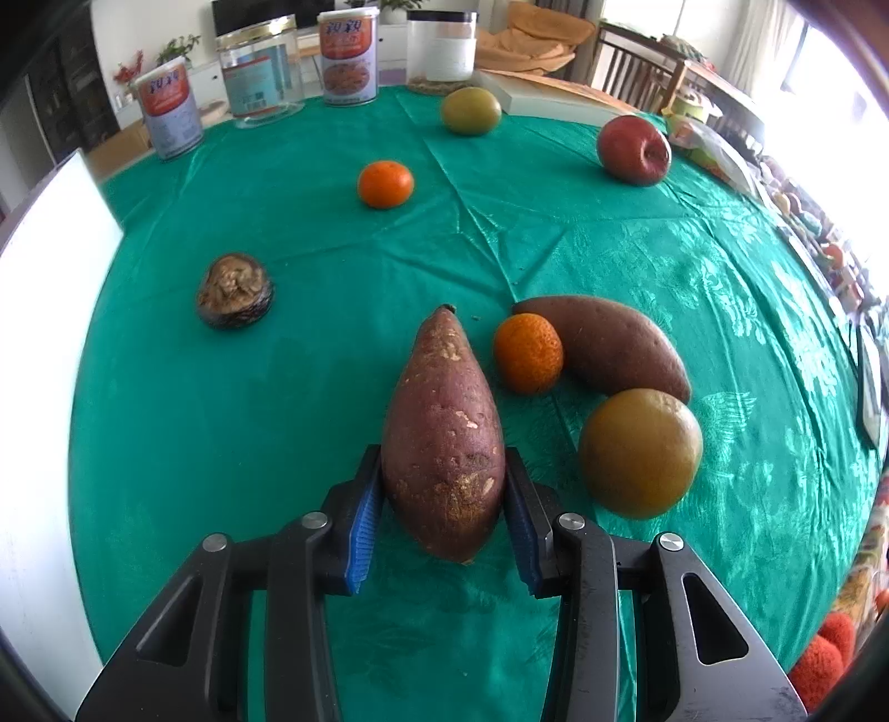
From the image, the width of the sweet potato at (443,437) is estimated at 0.036 meters.
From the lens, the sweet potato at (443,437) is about 0.094 meters away.
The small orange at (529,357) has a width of 0.026 meters.
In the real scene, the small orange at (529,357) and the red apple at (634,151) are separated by 0.231 meters, point to point.
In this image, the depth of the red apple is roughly 0.207 meters.
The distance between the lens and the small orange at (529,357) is 0.122 meters.
